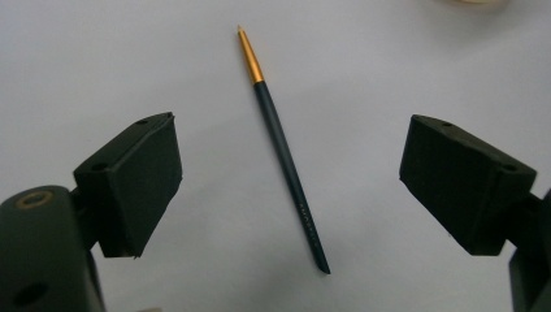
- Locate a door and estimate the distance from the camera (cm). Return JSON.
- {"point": null, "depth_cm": null}
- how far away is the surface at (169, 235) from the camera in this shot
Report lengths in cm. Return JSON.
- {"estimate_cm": 14}
